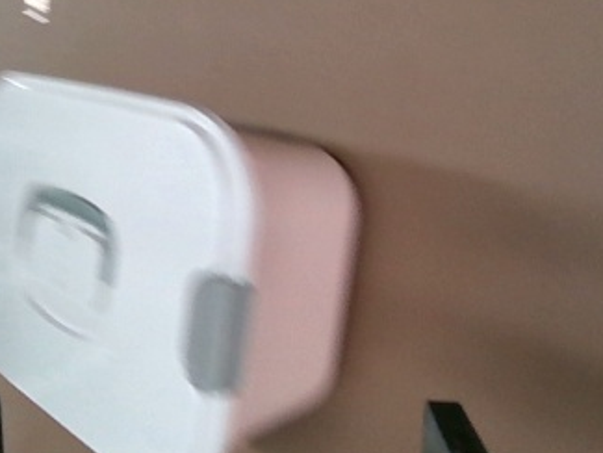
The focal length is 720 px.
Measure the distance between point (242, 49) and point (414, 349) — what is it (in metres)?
0.279

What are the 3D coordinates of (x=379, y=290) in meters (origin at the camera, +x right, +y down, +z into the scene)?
(0.054, 0.044, 0.514)

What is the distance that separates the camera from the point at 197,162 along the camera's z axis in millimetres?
404

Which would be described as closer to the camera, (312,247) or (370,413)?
(312,247)

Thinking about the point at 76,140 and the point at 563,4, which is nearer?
the point at 563,4

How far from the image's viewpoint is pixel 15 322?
1.812ft

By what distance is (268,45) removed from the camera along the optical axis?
57.1cm

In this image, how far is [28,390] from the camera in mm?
544

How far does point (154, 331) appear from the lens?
1.437 feet

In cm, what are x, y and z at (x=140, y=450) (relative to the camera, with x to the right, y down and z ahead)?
(-10.1, 13.8, 45.5)

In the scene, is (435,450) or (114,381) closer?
(435,450)

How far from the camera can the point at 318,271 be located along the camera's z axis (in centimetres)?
48.6

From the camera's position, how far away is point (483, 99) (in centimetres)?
45.4

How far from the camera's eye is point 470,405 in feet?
1.556

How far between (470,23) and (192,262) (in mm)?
232

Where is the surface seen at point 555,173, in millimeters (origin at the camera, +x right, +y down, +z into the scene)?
(149, -32, 428)

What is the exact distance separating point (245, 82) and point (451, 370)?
0.911ft

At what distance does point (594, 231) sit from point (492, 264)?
0.066 metres

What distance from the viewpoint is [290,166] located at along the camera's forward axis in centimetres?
46.0

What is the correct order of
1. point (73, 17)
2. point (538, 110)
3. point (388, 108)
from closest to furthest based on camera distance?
point (538, 110) → point (388, 108) → point (73, 17)

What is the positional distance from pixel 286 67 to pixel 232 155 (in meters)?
0.185

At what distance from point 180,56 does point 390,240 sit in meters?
0.273

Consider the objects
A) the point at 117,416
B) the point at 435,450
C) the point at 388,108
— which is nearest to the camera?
the point at 435,450
